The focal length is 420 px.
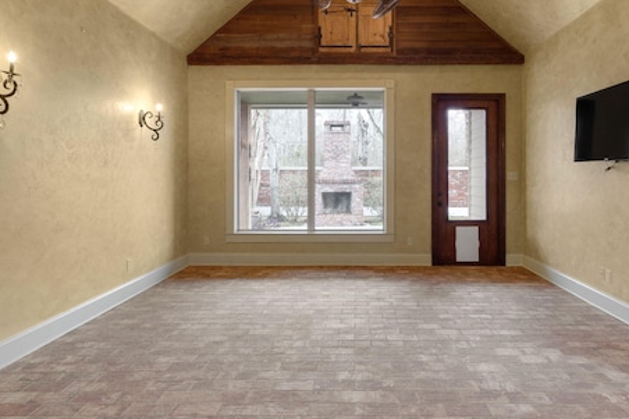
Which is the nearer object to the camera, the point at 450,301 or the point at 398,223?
the point at 450,301

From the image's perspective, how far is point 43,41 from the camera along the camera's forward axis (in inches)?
135

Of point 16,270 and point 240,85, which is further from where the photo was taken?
point 240,85

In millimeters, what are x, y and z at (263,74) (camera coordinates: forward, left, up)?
(5964, 713, 1962)

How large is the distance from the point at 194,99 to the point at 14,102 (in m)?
3.02

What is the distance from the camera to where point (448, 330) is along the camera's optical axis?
348cm

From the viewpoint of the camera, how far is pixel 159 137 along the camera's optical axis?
530 cm

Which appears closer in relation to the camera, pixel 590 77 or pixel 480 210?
pixel 590 77

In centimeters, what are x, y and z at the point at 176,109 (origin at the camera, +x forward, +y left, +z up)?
(572, 183, 137)

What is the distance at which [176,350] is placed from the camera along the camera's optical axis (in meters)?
3.34

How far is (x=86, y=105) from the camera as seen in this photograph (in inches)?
157

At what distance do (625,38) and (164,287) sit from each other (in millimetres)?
5382

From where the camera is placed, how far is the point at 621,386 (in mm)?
2484

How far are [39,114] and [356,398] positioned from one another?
3.17 m

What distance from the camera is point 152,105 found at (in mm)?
5133

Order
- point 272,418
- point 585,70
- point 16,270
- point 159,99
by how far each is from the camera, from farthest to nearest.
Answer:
point 159,99 > point 585,70 > point 16,270 > point 272,418

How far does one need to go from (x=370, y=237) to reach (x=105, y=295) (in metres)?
3.30

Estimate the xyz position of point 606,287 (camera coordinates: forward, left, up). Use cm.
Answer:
(374, -277, -74)

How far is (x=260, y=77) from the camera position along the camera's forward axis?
5.97m

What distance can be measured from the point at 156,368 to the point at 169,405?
0.55m

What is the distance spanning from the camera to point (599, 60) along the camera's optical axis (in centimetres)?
368

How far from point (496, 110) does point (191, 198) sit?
4569mm

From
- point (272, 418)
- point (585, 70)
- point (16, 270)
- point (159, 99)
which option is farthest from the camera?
point (159, 99)
